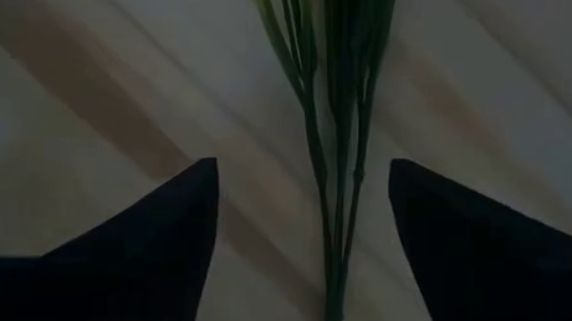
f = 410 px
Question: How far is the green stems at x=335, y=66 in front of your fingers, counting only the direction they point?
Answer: About 5.4 cm.

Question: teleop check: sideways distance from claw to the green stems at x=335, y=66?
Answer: Roughly 1.4 cm to the right.

